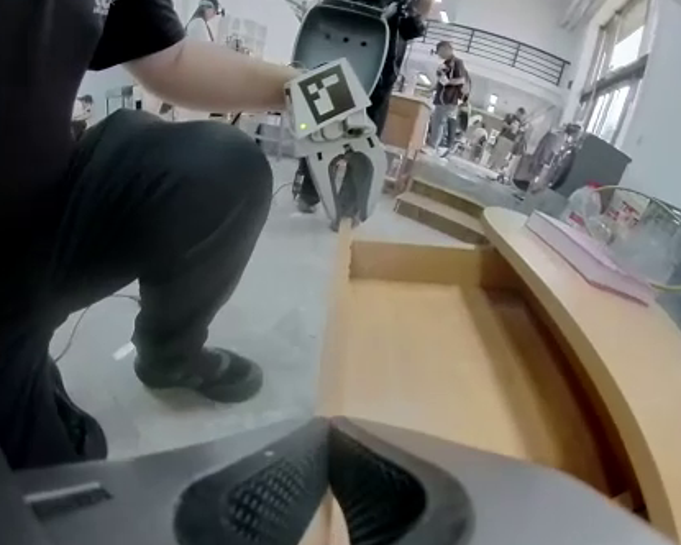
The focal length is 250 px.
[request] What distance separates the surface at [297, 132] from the surface at [553, 361] (inches)? Round it. Answer in a sentence.
[reply] I get 16 inches.
[request] How far off is the surface at [427, 445] from whoever took this picture (inches)? Round it. Tell me briefly.
[reply] Around 3 inches.
[request] In terms of distance from the camera, does the surface at [406, 197] exceed the surface at [297, 132]?
[reply] yep
[request] Need depth of the surface at [553, 361] from the camera. (Unit: inches) Round it. Answer in a sentence.
[reply] The surface at [553, 361] sits about 10 inches away.
